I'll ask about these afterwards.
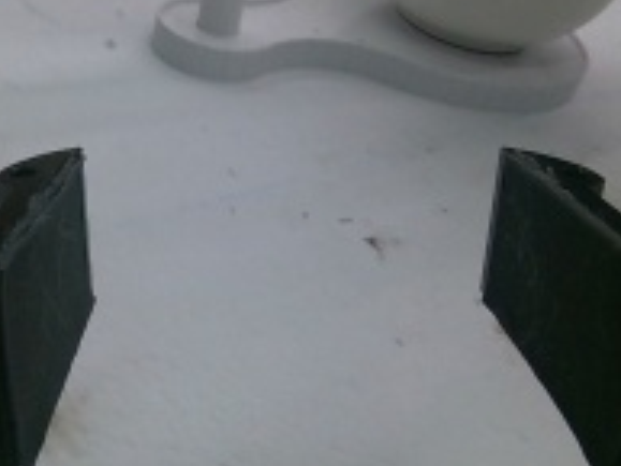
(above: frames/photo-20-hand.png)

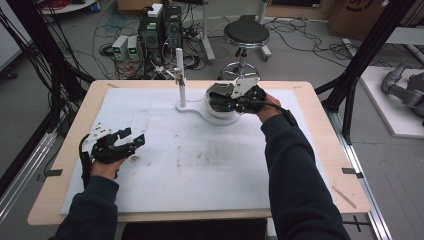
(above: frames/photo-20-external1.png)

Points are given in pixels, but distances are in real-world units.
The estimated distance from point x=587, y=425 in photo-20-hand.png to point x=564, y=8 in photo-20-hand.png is 11.3 inches.
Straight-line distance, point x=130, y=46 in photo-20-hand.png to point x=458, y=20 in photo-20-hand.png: 6.3 inches.
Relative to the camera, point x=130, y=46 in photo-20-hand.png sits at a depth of 12.2 inches.
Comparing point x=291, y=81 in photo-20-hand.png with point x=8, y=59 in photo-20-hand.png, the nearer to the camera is point x=8, y=59 in photo-20-hand.png.
